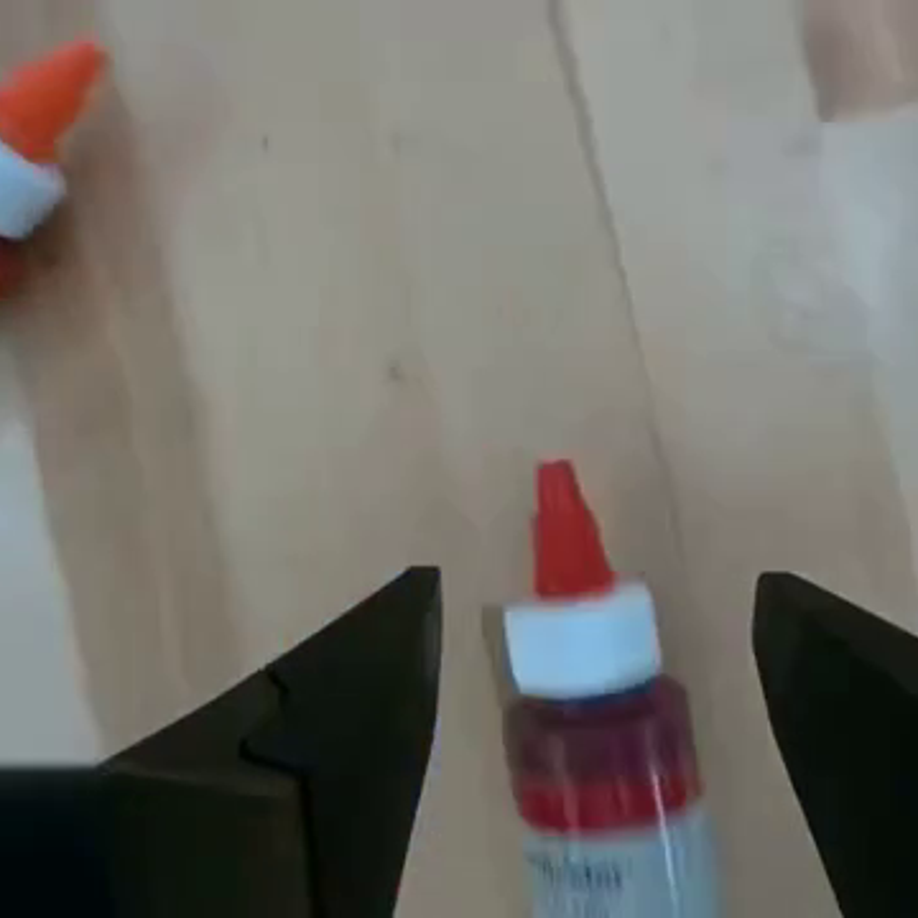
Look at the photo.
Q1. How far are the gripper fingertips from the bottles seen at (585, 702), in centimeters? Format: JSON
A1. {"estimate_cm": 4.0}

